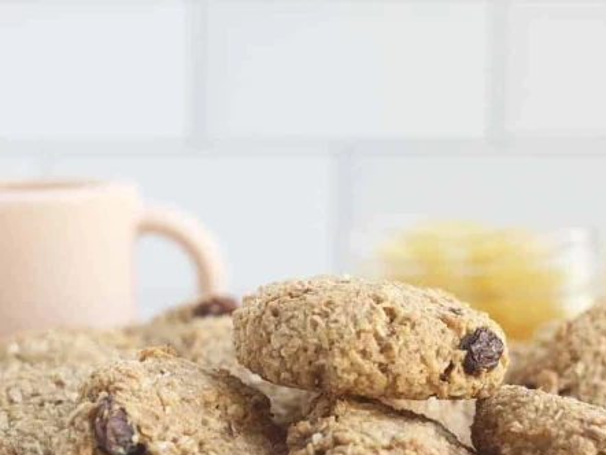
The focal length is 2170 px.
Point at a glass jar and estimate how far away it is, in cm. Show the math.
Position in the image: (492, 269)
Edges: (353, 250), (597, 283)
Span in the image = √((597 − 353)² + (283 − 250)²) = 246 px
Actual span ≈ 7.8 cm
Depth = focal length × actual span ÷ span in the image = 2170 × 7.8 ÷ 246 = 68.8 cm
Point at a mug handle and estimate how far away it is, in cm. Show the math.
Position in the image: (188, 243)
Edges: (152, 207), (225, 285)
Span in the image = √((225 − 152)² + (285 − 207)²) = 107 px
Actual span ≈ 3.6 cm
Depth = focal length × actual span ÷ span in the image = 2170 × 3.6 ÷ 107 = 73.0 cm
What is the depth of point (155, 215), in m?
0.725
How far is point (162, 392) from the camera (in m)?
0.485
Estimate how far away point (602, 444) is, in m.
0.482
